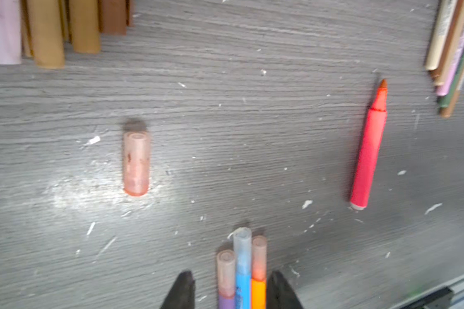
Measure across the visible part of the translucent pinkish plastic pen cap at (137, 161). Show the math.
Physical size: about 3.8 cm
Edges: (137, 131), (137, 196)
Apparent size = 196 - 131 = 65 px
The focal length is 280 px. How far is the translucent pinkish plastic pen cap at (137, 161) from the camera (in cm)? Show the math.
Distance = focal length * physical size / apparent size = 280 * 3.8 / 65 = 16.4 cm
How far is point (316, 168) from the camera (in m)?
0.255
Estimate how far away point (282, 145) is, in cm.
22.8
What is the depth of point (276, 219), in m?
0.251
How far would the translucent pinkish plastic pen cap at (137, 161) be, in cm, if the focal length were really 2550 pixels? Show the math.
Distance = focal length * physical size / apparent size = 2550 * 3.8 / 65 = 149.1 cm
